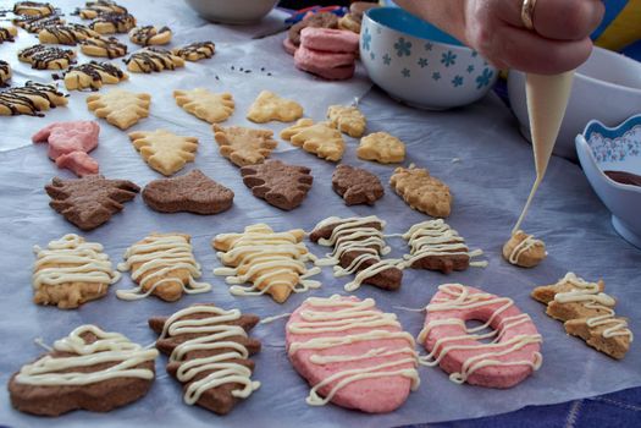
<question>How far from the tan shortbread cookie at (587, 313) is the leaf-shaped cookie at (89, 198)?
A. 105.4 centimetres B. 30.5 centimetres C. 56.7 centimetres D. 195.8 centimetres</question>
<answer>B. 30.5 centimetres</answer>
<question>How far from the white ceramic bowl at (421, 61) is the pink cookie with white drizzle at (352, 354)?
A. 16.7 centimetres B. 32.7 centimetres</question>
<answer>B. 32.7 centimetres</answer>
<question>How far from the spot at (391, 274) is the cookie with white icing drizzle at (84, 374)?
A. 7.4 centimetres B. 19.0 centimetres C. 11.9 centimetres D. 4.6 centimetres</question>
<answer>B. 19.0 centimetres</answer>
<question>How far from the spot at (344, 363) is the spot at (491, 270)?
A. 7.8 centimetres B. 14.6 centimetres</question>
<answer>B. 14.6 centimetres</answer>
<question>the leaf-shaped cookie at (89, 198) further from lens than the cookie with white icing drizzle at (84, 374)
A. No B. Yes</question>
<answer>B. Yes</answer>
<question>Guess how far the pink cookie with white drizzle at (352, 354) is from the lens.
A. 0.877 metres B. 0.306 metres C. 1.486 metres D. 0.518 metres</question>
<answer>D. 0.518 metres</answer>
